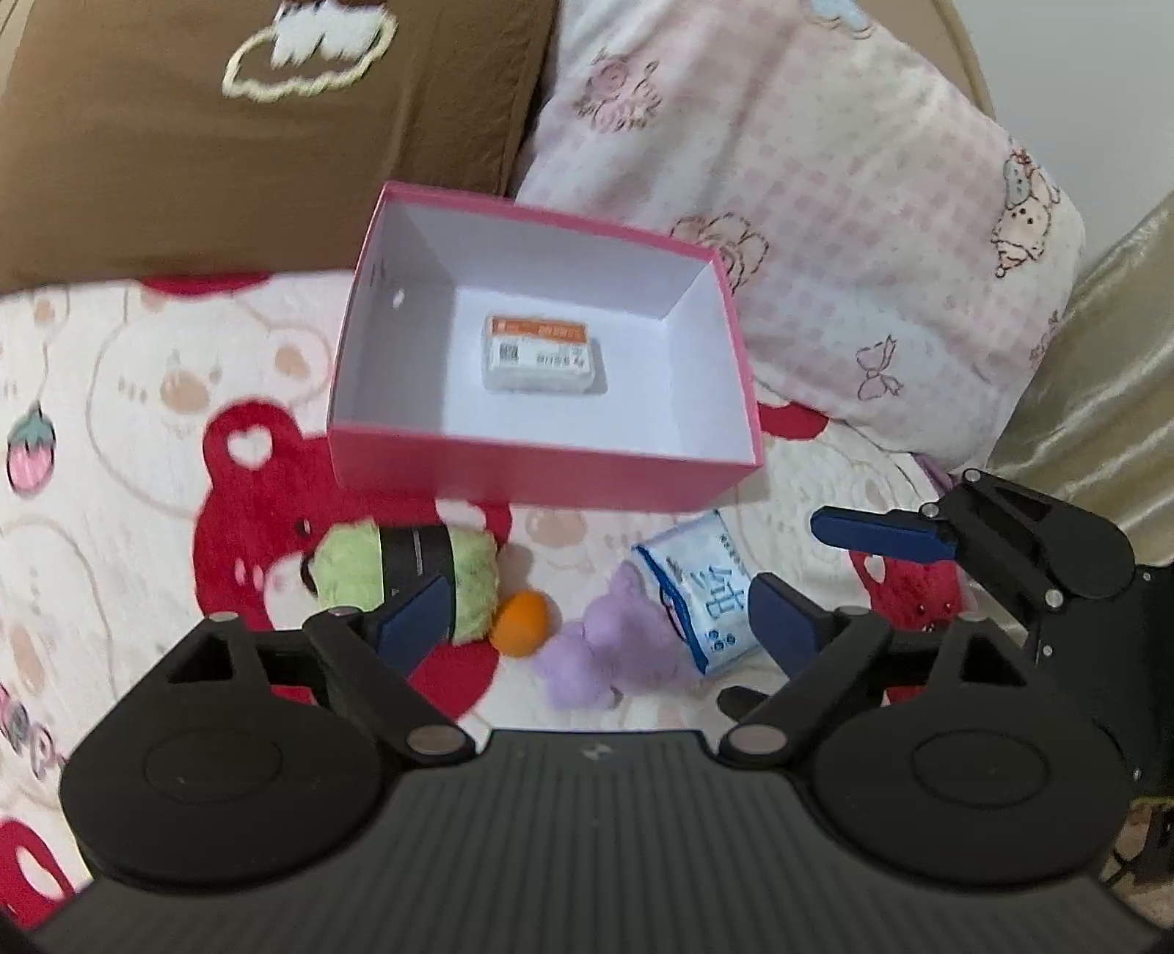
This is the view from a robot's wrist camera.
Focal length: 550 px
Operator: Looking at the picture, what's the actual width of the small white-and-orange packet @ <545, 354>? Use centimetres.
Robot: 6.1 cm
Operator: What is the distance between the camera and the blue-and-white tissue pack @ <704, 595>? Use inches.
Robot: 15.9 in
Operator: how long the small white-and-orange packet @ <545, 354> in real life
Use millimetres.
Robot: 90 mm
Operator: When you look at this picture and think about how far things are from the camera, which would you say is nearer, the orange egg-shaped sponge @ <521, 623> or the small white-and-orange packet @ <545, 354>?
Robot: the orange egg-shaped sponge
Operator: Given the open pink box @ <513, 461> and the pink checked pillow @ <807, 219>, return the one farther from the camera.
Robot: the pink checked pillow
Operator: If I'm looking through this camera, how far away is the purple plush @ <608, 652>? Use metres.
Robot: 0.350 m
